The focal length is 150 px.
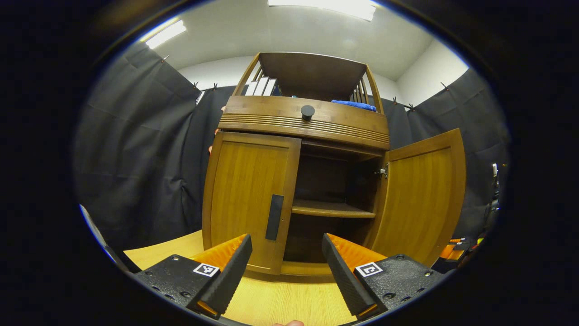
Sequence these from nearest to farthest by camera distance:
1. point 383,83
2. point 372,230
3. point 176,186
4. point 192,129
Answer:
1. point 372,230
2. point 176,186
3. point 192,129
4. point 383,83

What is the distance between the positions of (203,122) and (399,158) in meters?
1.377

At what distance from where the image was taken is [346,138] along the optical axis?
399 mm

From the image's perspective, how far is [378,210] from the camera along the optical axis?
1.224ft

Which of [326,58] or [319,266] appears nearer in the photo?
[319,266]

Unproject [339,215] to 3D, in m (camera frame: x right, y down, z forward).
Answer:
(0.154, 0.171, 0.391)

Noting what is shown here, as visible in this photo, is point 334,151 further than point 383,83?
No

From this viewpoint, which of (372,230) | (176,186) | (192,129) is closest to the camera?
(372,230)

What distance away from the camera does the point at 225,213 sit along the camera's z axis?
39.8 centimetres

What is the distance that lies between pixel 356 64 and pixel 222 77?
1.800 m

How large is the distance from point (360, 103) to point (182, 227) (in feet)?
5.007

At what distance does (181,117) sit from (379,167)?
56.00 inches

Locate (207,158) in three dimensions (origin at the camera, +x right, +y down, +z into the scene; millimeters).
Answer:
(-639, -60, 1022)

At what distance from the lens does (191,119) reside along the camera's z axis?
1.056 m

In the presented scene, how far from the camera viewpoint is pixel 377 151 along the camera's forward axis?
40.1cm

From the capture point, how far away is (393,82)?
54.54 inches

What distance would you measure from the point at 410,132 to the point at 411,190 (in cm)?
108.1

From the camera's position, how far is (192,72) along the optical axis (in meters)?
1.568

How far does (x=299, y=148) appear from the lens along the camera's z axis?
414 millimetres

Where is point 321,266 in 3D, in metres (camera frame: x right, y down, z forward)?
(0.139, 0.474, 0.453)

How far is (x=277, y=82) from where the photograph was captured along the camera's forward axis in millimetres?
559

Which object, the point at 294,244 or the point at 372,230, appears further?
the point at 294,244

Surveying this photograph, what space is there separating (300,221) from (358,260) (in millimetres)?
705
